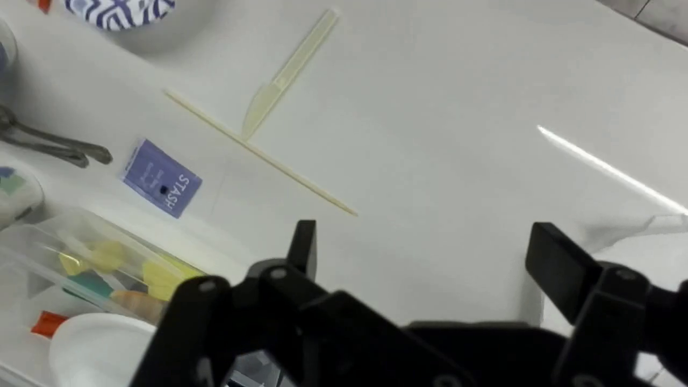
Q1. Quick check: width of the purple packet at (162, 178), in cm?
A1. about 7.6 cm

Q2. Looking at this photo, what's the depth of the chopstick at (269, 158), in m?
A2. about 0.391 m

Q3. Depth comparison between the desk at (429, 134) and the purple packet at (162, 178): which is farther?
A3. the purple packet

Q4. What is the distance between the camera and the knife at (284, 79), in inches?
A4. about 13.9 in

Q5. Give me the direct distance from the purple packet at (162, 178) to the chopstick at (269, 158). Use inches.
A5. about 5.1 in

